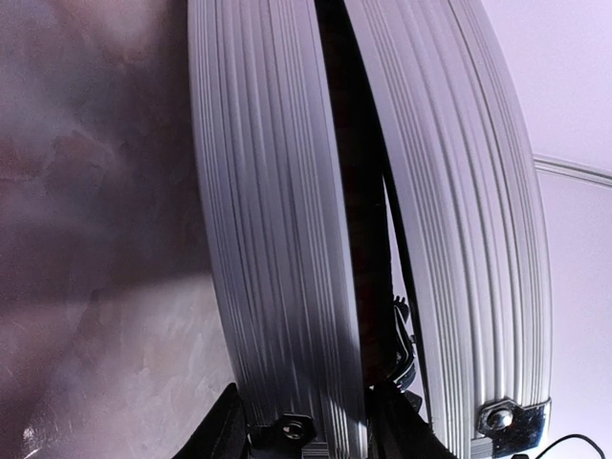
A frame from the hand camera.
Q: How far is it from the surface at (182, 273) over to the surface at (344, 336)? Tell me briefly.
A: 8.1 centimetres or so.
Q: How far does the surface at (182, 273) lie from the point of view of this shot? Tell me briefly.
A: 12.6 centimetres from the camera.
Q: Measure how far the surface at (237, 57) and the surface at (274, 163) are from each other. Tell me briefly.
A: About 2.5 centimetres, straight-line.
